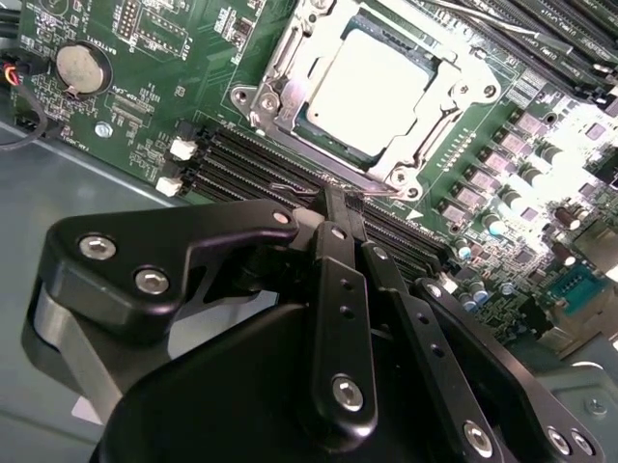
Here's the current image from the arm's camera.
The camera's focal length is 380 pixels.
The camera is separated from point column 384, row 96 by 16.2 cm.
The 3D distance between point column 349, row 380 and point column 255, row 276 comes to 4.8 cm.
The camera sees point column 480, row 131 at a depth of 17.5 cm.
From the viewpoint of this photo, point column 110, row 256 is 7.1 cm away.
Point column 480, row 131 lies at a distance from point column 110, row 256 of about 16.4 cm.
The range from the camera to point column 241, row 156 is 18.4 cm.
